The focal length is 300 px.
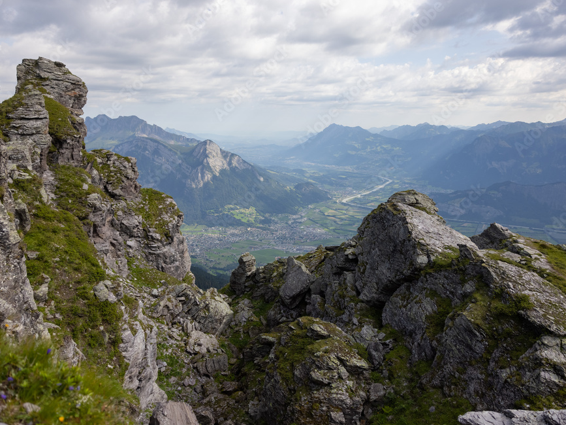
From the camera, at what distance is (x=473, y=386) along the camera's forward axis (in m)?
20.1

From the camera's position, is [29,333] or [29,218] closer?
[29,333]

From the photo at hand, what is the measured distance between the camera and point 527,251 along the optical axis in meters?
28.2

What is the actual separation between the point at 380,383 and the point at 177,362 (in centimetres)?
2261

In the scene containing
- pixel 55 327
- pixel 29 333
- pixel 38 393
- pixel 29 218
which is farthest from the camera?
pixel 29 218

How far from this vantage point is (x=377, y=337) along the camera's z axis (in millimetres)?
28874

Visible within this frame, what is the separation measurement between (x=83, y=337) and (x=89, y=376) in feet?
52.9

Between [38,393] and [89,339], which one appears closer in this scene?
[38,393]

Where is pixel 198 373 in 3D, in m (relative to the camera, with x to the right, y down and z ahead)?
(-9.65, 18.43, 34.13)

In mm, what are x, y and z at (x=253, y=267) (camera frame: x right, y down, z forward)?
(-5815, 11137, 59860)

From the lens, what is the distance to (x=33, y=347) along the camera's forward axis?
25.7 feet

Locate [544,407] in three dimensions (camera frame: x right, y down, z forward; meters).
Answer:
(15.05, 11.19, 16.63)

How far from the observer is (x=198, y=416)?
27.4 meters

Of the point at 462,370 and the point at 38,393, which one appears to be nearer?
the point at 38,393

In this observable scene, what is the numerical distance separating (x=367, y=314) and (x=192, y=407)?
66.7 feet

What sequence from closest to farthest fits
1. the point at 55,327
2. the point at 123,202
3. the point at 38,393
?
the point at 38,393, the point at 55,327, the point at 123,202

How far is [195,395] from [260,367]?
730 centimetres

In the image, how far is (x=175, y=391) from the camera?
3137 cm

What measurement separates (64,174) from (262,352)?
33421 millimetres

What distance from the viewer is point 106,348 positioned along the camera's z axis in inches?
898

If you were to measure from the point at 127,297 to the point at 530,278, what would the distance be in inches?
1375

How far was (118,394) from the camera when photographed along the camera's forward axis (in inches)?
423

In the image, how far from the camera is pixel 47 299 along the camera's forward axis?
2189 centimetres
